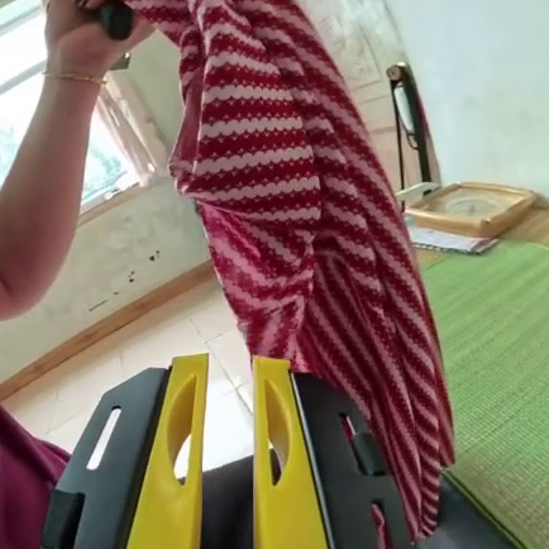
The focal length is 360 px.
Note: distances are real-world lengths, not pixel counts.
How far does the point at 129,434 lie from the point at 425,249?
4.155ft

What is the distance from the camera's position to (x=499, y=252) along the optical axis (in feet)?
3.443

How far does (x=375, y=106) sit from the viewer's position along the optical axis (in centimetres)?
230.6

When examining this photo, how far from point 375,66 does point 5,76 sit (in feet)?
11.024

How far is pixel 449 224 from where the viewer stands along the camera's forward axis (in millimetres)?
1243

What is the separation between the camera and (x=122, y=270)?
3581mm

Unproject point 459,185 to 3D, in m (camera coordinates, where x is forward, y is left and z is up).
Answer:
(1.458, -0.791, 0.412)

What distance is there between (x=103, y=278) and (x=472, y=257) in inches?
134.94

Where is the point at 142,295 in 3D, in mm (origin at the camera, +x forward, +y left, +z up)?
(3698, 1415, -187)

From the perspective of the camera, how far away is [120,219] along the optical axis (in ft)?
11.416

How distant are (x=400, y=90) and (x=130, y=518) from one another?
2.242 meters

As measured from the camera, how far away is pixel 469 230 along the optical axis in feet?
3.938

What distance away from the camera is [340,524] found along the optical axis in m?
0.060

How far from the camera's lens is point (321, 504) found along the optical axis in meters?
0.064

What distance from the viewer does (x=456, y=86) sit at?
5.190 ft

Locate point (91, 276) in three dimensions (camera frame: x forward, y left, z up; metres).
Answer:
(3.449, 1.884, 0.050)
